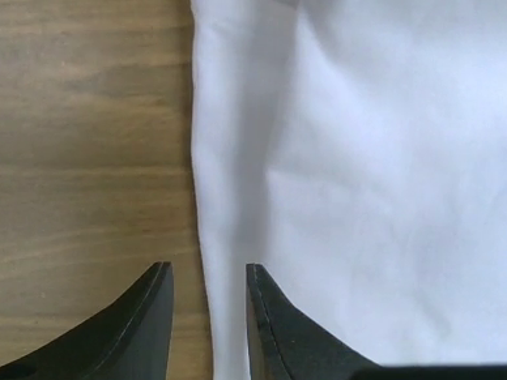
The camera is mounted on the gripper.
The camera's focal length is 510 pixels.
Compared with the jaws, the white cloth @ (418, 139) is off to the right.
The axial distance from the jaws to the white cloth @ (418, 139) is 4.0 cm.
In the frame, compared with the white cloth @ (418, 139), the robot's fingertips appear lower.
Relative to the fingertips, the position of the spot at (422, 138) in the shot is higher.
